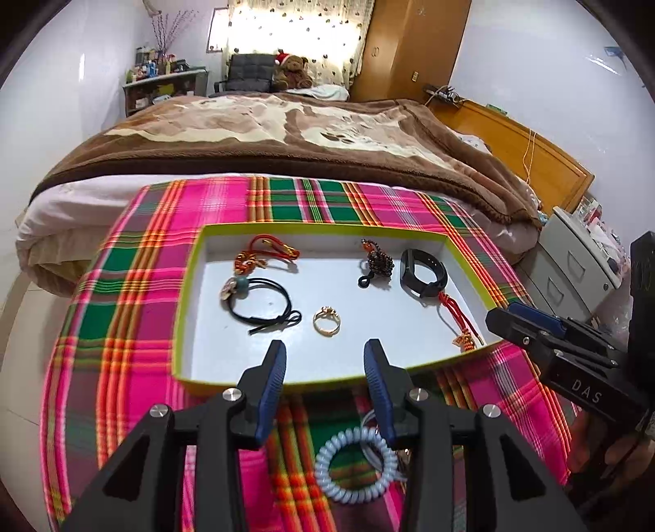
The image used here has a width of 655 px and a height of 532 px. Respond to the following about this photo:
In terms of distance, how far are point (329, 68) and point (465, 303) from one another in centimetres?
262.5

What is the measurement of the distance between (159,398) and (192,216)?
0.213 meters

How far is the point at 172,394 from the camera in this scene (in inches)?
5.42

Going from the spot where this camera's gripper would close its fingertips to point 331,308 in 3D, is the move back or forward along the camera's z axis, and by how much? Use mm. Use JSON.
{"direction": "forward", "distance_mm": 74}

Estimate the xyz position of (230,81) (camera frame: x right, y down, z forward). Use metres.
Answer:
(-0.849, -1.825, 1.638)

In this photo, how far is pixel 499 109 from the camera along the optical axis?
1053mm

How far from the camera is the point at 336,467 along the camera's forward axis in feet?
0.424

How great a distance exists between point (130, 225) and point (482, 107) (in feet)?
6.400

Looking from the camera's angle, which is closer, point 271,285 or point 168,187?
point 271,285

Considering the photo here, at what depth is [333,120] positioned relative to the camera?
1.038m

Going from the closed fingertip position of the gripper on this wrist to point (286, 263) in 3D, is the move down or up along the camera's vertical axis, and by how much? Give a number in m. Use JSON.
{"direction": "up", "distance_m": 0.052}

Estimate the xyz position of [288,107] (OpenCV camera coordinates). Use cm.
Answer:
(-17.7, -89.0, 105.9)

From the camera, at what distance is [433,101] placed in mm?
1489

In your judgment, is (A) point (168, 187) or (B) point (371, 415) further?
(A) point (168, 187)

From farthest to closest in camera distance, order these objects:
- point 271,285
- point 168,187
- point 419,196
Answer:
1. point 419,196
2. point 168,187
3. point 271,285

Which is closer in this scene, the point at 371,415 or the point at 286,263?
the point at 371,415

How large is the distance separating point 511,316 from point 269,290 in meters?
0.192

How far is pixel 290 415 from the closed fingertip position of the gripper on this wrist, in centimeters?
6.1

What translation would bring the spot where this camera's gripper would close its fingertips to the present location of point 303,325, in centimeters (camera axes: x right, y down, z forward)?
(-1.6, 0.0, 6.7)

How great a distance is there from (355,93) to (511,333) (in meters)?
2.590

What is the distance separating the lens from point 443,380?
18.5 centimetres

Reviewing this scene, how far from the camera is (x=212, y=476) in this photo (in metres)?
0.043

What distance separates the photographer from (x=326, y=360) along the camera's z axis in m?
0.181

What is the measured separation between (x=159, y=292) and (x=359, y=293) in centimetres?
18.4

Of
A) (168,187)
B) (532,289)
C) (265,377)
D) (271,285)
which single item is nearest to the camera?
(265,377)

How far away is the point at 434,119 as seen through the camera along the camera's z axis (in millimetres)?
1297

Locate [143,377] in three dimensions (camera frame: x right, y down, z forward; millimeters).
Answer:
(-130, 69, 138)
